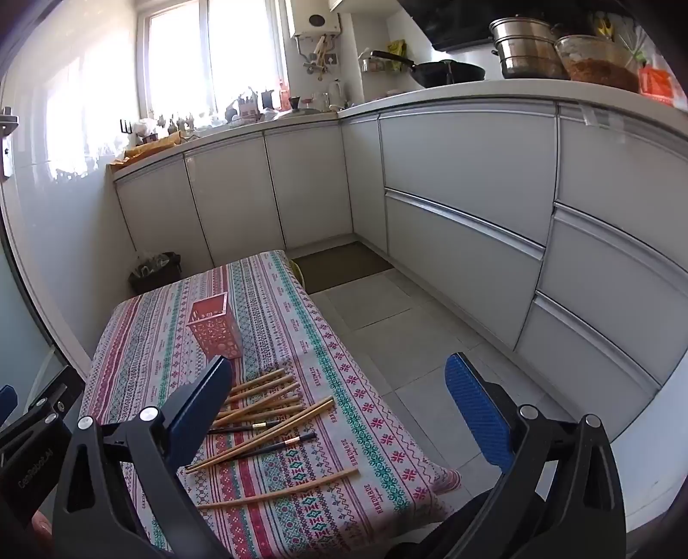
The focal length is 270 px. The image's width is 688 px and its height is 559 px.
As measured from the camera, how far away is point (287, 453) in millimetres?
282

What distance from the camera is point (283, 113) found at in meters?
1.21

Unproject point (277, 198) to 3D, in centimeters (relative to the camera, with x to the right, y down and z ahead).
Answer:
(-30.8, -43.2, 125.8)

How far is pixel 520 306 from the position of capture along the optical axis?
568 millimetres

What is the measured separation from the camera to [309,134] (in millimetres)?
1155

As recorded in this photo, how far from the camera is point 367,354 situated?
0.83 meters

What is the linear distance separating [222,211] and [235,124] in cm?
66.4

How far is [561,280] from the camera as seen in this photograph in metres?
0.43

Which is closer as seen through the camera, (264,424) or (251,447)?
(251,447)

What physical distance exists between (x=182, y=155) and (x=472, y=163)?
1.18 metres

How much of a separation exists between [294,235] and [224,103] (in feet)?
3.71

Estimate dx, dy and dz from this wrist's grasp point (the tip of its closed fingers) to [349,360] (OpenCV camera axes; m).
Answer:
(0.015, 0.085, 0.288)

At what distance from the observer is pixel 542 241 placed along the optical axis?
456 mm

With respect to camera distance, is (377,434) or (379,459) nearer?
(379,459)

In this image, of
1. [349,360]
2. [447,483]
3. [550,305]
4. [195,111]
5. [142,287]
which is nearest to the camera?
[447,483]

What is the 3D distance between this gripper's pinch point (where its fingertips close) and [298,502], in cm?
23.4

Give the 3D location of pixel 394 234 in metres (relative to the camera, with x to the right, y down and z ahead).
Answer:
(0.230, -0.212, 1.095)

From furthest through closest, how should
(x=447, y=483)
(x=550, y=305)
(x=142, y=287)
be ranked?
1. (x=142, y=287)
2. (x=550, y=305)
3. (x=447, y=483)

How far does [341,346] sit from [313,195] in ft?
3.45

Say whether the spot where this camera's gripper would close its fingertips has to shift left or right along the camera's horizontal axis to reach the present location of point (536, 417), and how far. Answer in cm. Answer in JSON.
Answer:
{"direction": "right", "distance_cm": 6.1}

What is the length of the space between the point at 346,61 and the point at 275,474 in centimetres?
201.5

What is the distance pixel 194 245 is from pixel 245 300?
0.81 m

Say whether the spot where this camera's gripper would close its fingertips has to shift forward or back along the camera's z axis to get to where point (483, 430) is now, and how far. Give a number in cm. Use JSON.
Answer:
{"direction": "back", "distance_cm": 5.8}

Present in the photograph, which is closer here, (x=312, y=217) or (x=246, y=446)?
(x=246, y=446)

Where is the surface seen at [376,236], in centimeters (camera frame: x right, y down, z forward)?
(17.6, -23.2, 125.2)

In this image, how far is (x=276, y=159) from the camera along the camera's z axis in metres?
1.16

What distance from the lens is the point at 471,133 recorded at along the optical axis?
53.1cm
